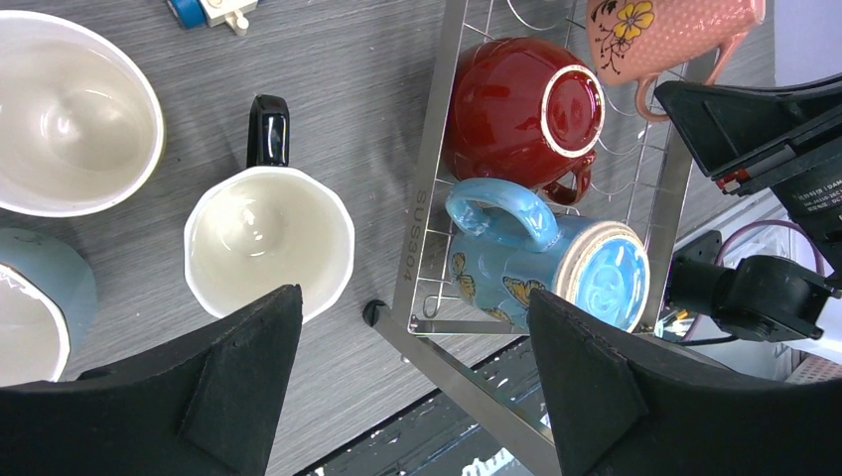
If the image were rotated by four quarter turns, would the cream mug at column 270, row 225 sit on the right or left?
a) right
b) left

b) left

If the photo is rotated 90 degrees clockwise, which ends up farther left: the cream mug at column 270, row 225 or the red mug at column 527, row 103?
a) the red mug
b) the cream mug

b) the cream mug

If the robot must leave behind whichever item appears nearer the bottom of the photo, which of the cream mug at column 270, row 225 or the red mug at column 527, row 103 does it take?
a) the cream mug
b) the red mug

b) the red mug

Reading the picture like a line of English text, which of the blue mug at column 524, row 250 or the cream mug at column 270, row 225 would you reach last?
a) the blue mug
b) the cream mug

a) the blue mug

